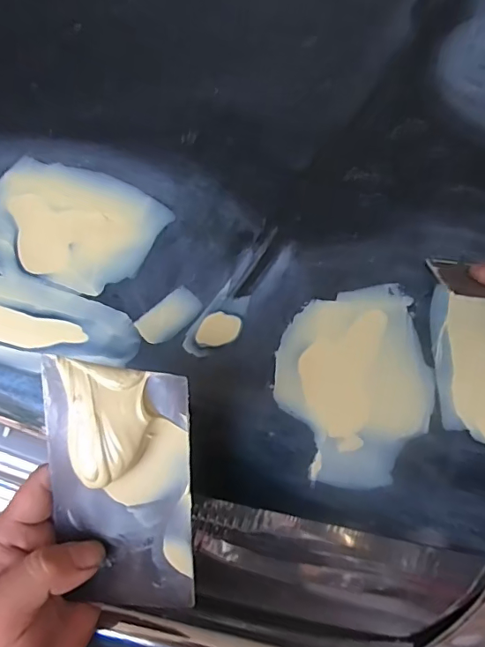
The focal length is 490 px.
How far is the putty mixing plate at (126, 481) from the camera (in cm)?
25.5
